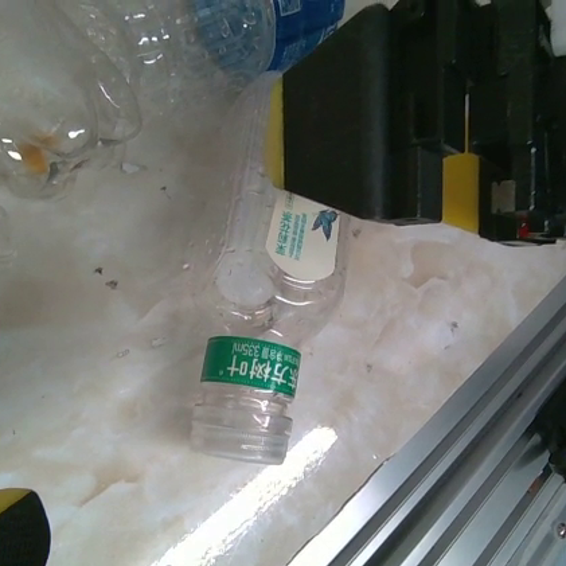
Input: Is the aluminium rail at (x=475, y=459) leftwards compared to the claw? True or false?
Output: false
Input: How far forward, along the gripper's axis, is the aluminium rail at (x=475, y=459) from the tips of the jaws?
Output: 186 mm
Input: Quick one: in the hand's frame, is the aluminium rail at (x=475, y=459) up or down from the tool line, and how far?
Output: down 142 mm
